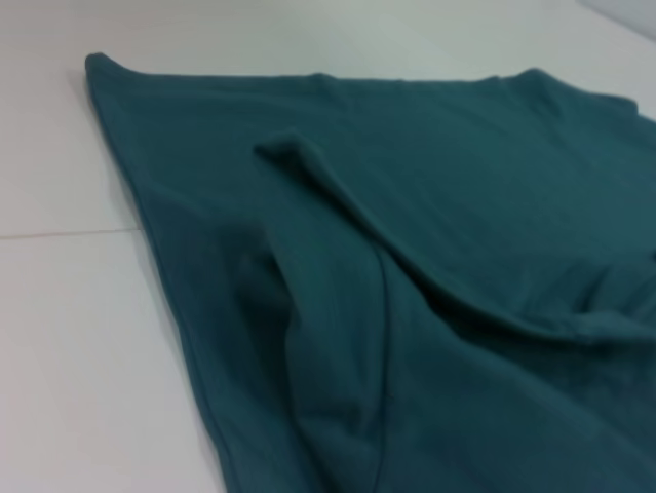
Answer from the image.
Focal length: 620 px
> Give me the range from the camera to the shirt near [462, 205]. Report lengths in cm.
40.7 centimeters
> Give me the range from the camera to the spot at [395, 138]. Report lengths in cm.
47.0 centimeters
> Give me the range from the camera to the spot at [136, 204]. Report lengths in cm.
33.2 centimeters
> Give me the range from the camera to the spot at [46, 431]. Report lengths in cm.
21.6 centimeters
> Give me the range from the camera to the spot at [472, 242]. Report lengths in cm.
37.3 centimeters
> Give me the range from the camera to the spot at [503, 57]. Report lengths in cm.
70.7 centimeters
